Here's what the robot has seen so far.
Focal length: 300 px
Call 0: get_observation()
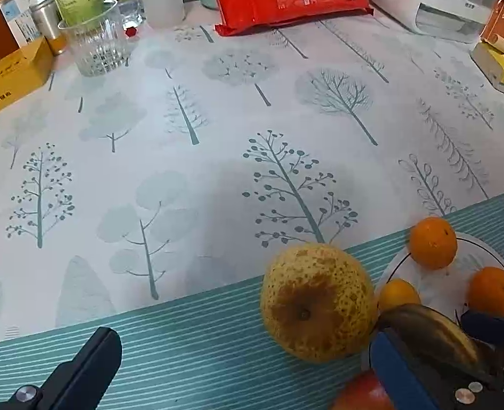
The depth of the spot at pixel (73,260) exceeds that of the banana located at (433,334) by 8.3 centimetres.
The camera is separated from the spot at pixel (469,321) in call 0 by 14.3 centimetres.
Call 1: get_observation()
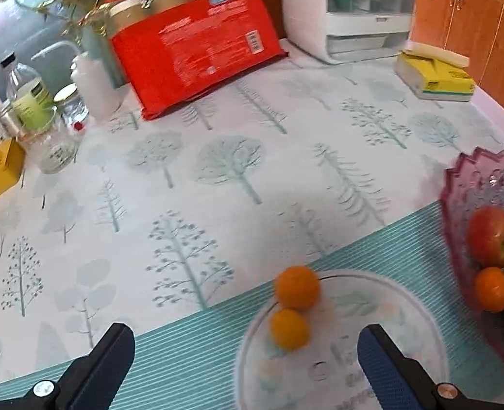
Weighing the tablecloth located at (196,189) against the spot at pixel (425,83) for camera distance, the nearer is the tablecloth located at (196,189).
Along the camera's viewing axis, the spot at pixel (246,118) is 43.3 centimetres out.
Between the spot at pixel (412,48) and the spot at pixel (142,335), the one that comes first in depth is the spot at pixel (142,335).
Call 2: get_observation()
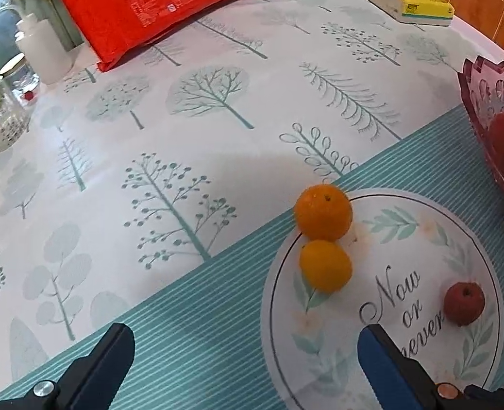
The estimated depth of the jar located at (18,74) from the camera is 35.0 centimetres.
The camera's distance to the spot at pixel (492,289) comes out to 18.2 centimetres.
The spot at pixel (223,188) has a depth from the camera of 24.3 centimetres.
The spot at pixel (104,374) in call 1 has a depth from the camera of 7.6 centimetres.
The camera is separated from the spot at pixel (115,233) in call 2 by 22.9 centimetres.
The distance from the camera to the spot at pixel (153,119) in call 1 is 46.0 centimetres.
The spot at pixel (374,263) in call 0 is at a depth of 21.1 centimetres.
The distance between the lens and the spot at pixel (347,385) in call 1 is 21.4 centimetres.
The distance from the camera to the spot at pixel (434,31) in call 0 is 43.0 centimetres.
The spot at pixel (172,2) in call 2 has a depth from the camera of 35.0 centimetres.
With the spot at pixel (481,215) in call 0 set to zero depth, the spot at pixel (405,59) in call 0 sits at 13.2 centimetres.
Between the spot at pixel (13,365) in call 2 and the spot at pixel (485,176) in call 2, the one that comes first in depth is the spot at pixel (13,365) in call 2.
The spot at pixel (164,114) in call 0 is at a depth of 28.6 centimetres.
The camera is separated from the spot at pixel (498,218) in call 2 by 21.2 centimetres.
